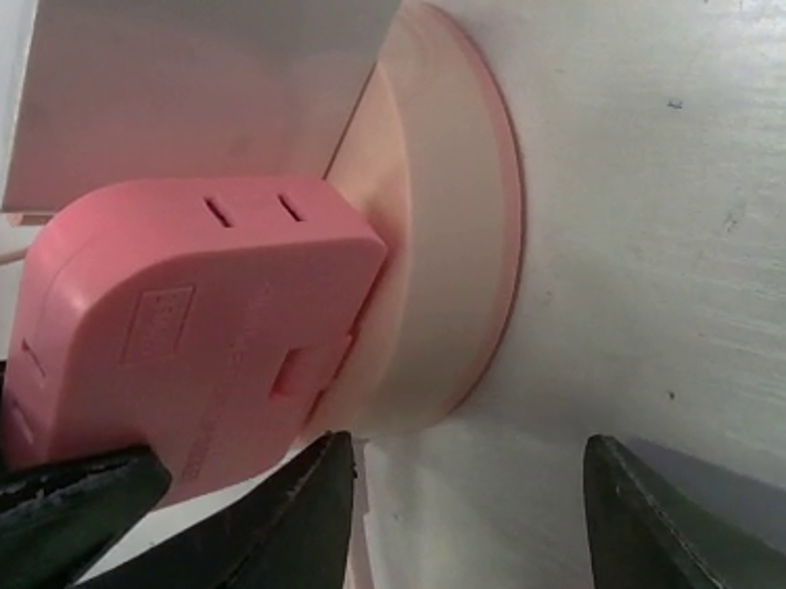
Would the white adapter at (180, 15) come within reach after the fingertips travel 4 cm straight toward it?
[1] No [2] Yes
[1] No
Toward which side of the photo does the red-pink plug have to be moved to sit in line with the gripper?
[1] right [2] left
[1] right
Image-space vertical direction of the red-pink plug relative to the white adapter: up or down?
[1] up [2] down
[2] down
